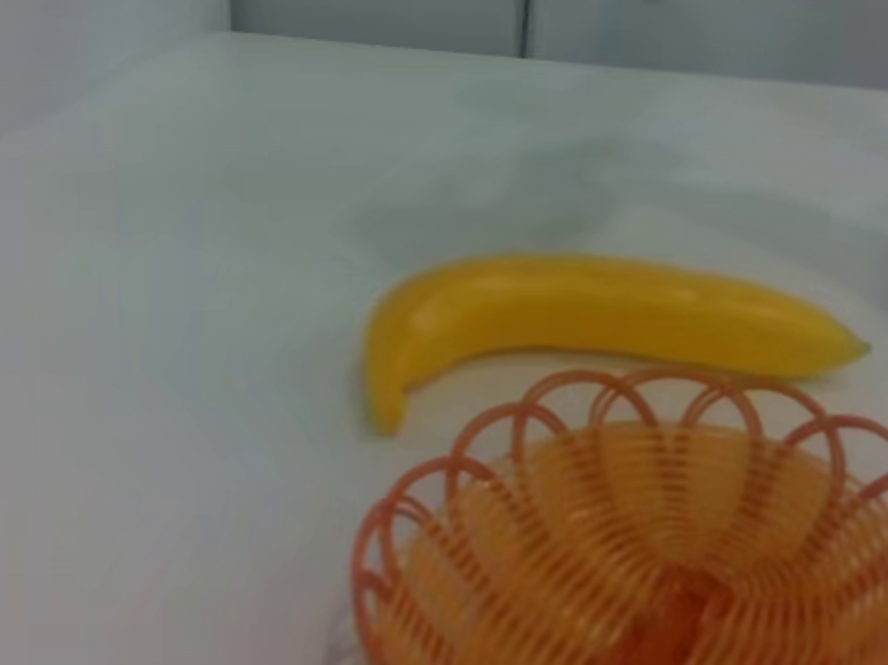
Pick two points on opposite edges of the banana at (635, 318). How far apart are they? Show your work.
Real span ≈ 16.7 cm
Edge pixels: (366, 355), (797, 297)
Apparent span = √((797 − 366)² + (355 − 297)²) = 435 px
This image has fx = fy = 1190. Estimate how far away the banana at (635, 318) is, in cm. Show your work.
Depth = focal length × real span / apparent span = 1190 × 16.7 / 435 = 45.7 cm
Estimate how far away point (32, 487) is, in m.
0.400
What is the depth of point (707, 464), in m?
0.362
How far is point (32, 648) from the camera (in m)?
0.331
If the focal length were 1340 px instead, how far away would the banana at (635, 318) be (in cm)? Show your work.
Depth = focal length × real span / apparent span = 1340 × 16.7 / 435 = 51.4 cm
